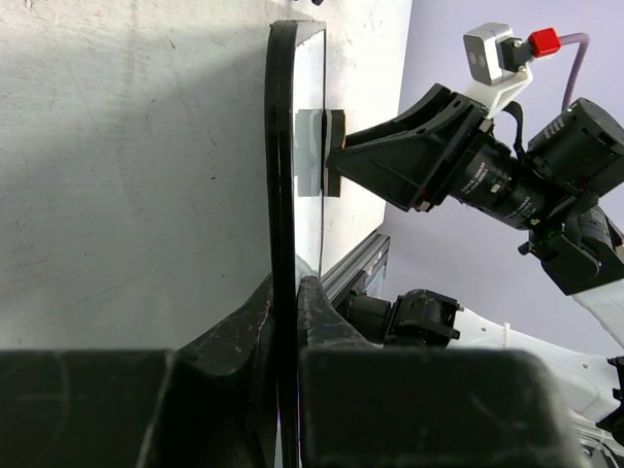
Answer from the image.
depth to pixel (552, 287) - 29.4 inches
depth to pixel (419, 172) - 13.2 inches
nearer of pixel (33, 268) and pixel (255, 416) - Pixel (255, 416)
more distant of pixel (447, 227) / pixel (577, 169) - Pixel (447, 227)
